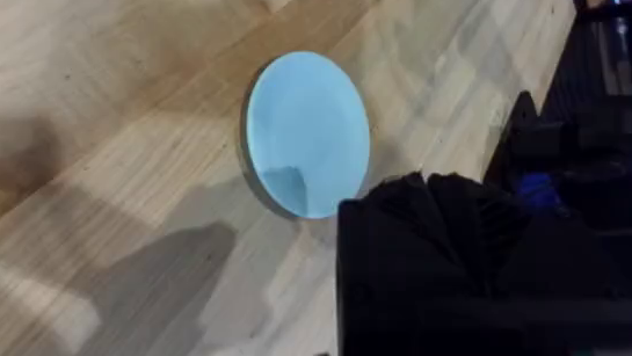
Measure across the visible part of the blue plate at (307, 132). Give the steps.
True size ≈ 11.3 cm
Opposite edges: (305, 51), (305, 218)
Apparent size = 218 - 51 = 167 px
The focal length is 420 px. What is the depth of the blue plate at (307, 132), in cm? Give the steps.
Distance from the camera = focal length * true size / apparent size = 420 * 11.3 / 167 = 28.4 cm
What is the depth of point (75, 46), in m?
0.196
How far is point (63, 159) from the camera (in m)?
0.187
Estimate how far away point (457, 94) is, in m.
0.465
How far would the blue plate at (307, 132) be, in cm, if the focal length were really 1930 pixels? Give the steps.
Distance from the camera = focal length * true size / apparent size = 1930 * 11.3 / 167 = 130.6 cm
